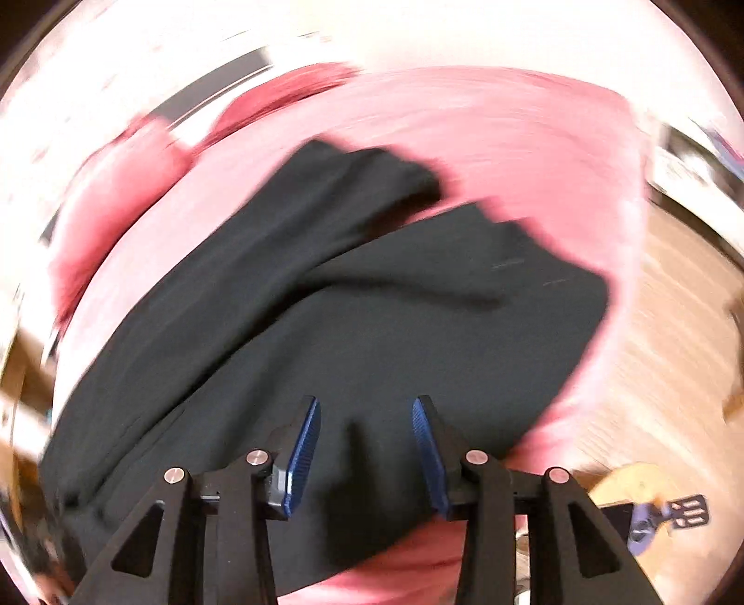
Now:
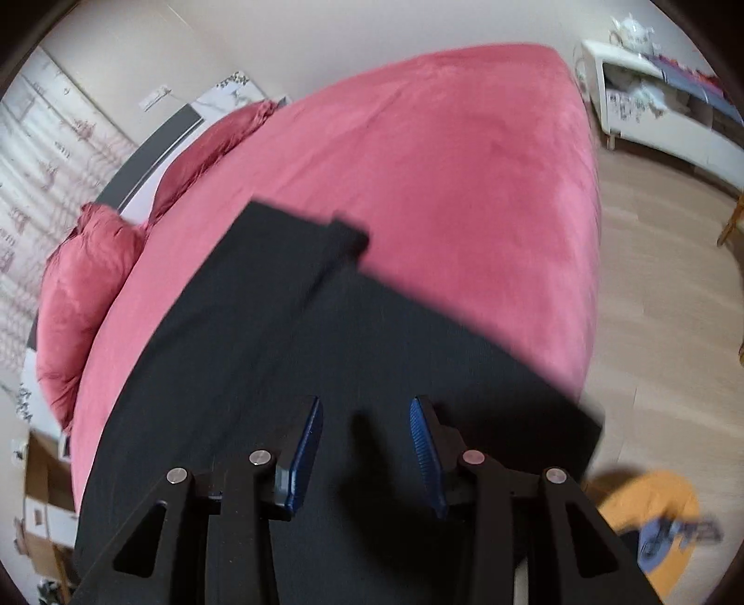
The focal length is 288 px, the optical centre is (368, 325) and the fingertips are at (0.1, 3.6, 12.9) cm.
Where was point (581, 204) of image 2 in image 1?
[639, 225]
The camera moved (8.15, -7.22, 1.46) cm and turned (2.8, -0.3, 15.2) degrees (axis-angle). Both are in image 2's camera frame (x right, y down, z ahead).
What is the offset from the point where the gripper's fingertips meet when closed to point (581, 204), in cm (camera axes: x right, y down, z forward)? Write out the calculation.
Match in image 1: (639, 225)
Lens distortion: too large to triangulate
Depth: about 18.0 cm
Right of the camera: about 18.3 cm
Down from the camera: about -10.4 cm
From the fingertips = (right, down, depth) - fingertips = (18.3, -10.4, 18.0) - (0.1, 3.6, 12.9) = (18.2, -14.0, 5.1) cm
Would closing now pinch that exact spot? no
